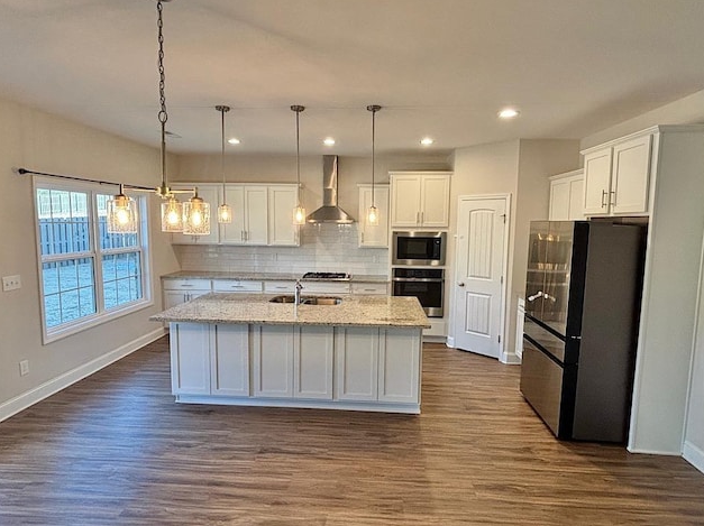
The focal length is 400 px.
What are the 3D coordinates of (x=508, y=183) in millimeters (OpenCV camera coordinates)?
(1854, -948, 4739)

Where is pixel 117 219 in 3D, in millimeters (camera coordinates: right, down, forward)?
(-1318, -246, 2245)

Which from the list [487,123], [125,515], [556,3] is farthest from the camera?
[487,123]

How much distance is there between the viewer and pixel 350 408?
3617 mm

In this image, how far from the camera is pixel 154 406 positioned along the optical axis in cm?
361

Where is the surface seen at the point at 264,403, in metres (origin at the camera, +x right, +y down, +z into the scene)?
(-0.80, 1.29, 3.67)

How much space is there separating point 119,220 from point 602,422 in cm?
365

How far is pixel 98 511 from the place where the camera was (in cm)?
230

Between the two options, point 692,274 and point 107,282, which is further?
point 107,282

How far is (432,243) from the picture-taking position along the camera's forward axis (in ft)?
18.0

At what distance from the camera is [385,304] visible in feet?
13.1

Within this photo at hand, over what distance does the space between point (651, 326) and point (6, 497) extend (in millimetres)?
4351

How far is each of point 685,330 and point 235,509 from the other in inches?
128

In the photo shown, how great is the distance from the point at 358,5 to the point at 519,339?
413cm

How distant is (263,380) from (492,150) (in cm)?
373

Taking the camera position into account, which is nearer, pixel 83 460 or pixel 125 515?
pixel 125 515

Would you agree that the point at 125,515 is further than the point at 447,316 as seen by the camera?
No

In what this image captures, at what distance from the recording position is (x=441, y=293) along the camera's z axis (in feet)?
18.1

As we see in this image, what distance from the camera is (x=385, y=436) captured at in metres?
3.16

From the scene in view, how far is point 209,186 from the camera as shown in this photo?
593 cm

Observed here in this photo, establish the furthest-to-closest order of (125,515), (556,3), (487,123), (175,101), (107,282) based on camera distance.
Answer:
(107,282) → (487,123) → (175,101) → (125,515) → (556,3)

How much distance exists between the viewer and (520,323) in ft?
15.5

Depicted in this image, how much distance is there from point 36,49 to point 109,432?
270cm
